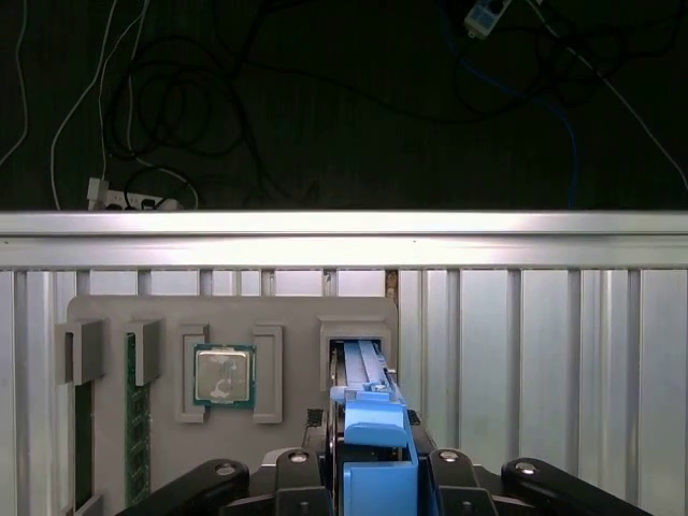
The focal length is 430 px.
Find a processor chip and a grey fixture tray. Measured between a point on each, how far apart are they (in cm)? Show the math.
Processor chip: pixel (223, 377), depth ≈ 25.4 cm
Grey fixture tray: pixel (231, 312), depth ≈ 26.4 cm
Offset across the image ≈ 3.8 cm
Depth offset = 26.4 - 25.4 = 1.0 cm
Total distance = √(offset across the image² + depth offset²) = √(3.8² + 1.0²) = 3.9 cm
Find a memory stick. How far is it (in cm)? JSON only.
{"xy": [135, 429], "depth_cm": 24.8}
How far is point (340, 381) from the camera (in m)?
0.176
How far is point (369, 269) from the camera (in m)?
0.276
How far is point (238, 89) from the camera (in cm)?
110.6
